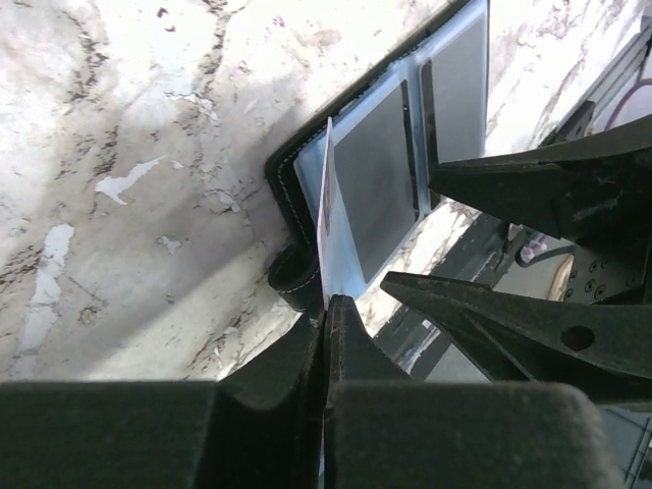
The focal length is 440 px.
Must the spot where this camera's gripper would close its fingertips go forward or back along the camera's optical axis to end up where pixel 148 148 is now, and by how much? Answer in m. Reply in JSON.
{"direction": "back", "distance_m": 0.025}

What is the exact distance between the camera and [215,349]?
17.4 cm

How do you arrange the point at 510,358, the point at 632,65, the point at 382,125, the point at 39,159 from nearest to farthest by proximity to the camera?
the point at 39,159
the point at 510,358
the point at 382,125
the point at 632,65

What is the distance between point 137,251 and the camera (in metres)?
0.133

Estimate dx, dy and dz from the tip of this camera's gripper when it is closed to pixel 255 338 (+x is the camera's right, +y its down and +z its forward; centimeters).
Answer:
(-3.2, 2.0, 4.1)

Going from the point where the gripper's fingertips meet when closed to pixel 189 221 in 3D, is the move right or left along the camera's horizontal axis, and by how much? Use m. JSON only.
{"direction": "left", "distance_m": 0.045}

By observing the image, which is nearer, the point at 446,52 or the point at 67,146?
the point at 67,146

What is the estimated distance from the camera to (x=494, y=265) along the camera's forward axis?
408mm

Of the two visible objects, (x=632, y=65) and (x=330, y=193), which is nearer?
(x=330, y=193)

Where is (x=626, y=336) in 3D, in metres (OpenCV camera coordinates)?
(0.082, 0.025, 0.115)

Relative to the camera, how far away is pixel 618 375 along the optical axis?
13.0 centimetres

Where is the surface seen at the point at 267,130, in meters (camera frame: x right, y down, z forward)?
(-0.020, -0.039, 0.153)

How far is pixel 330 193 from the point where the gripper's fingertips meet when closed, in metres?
0.044

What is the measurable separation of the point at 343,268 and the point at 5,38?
0.138 metres

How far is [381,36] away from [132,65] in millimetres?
104

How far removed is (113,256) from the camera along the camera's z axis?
0.421 feet

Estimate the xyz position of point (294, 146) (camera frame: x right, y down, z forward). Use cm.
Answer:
(-1.1, -3.5, 16.1)

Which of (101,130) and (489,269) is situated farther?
(489,269)

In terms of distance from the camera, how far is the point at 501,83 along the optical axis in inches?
10.99

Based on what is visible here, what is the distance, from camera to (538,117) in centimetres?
36.0

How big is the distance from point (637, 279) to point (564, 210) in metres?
0.044

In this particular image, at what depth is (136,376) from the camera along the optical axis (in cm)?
15.0

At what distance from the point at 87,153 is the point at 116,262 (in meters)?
0.032

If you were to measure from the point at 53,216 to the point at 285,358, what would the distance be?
70 millimetres

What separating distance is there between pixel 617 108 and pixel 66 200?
2.162 ft

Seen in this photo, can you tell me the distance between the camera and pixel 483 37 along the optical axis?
0.217 meters

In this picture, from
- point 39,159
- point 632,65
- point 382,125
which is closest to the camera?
point 39,159
